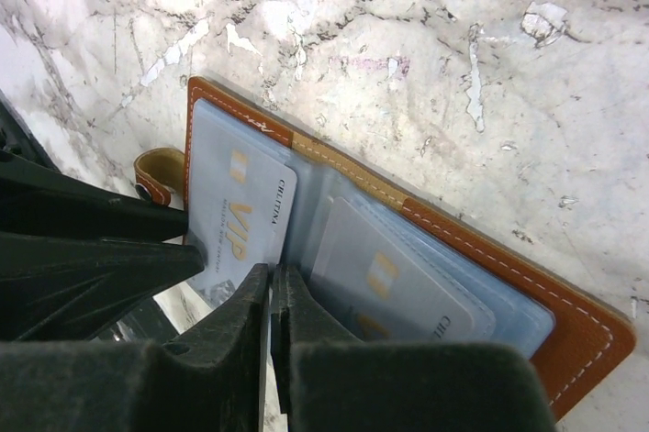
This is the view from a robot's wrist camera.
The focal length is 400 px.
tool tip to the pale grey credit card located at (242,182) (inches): 1.4
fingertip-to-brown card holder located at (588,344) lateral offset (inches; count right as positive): +2.8
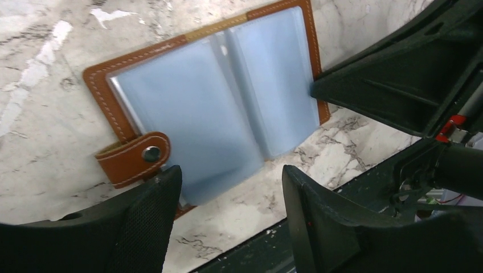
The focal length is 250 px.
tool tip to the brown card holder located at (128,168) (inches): 2.3
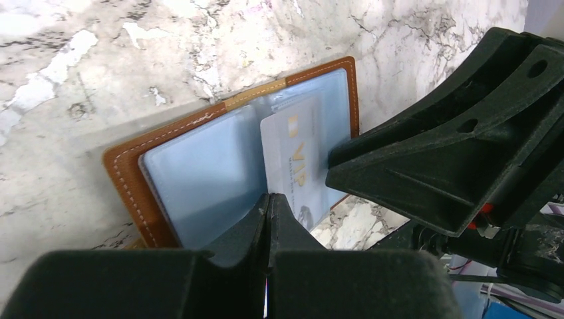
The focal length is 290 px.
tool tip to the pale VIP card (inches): 1.6
